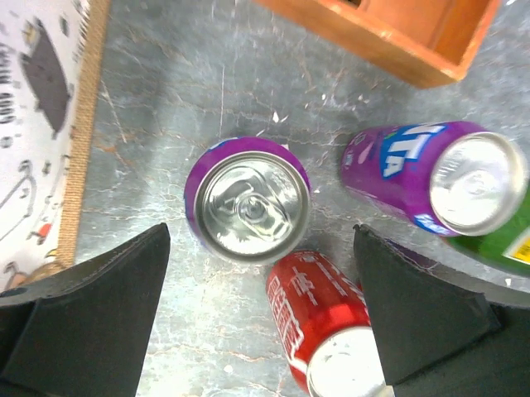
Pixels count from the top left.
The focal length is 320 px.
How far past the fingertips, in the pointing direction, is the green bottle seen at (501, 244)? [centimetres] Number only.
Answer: 2.4
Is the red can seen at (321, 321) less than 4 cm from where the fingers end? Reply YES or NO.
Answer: NO
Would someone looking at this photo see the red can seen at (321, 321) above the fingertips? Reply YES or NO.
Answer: NO
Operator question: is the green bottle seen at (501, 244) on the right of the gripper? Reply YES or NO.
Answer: YES
